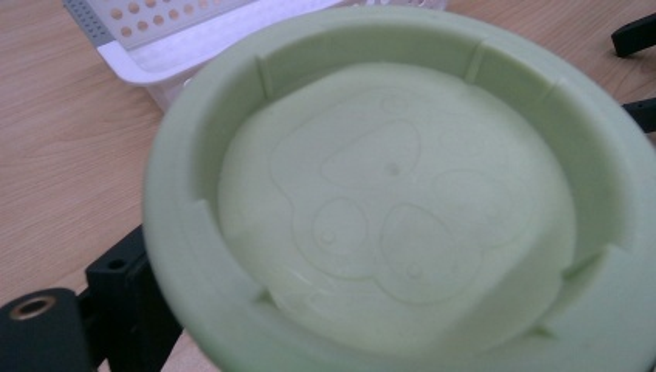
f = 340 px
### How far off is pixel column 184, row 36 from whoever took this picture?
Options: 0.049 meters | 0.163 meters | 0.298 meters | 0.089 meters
0.298 meters

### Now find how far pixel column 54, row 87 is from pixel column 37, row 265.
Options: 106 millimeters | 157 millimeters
157 millimeters

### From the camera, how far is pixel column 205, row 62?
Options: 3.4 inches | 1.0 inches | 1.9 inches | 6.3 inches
6.3 inches

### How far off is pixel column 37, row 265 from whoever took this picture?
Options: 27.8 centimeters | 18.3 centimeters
18.3 centimeters

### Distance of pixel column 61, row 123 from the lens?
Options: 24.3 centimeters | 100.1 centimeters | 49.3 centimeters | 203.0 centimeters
24.3 centimeters

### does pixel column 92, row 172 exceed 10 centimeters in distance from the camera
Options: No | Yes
Yes

